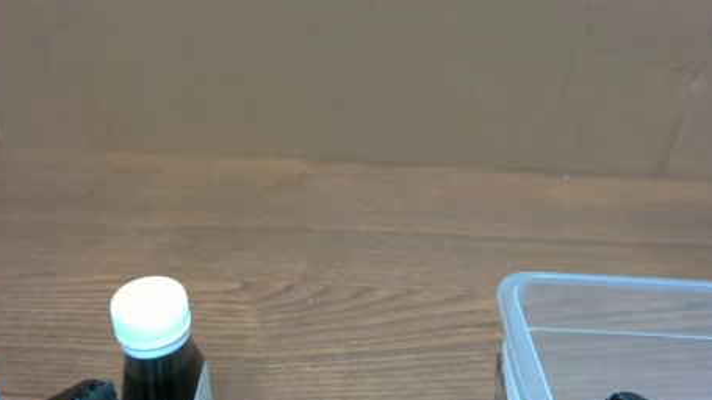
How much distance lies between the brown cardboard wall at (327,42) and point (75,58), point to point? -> Approx. 285 millimeters.
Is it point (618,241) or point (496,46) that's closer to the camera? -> Point (618,241).
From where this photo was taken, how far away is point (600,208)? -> Approx. 545 millimeters.
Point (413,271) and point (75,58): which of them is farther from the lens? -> Point (75,58).
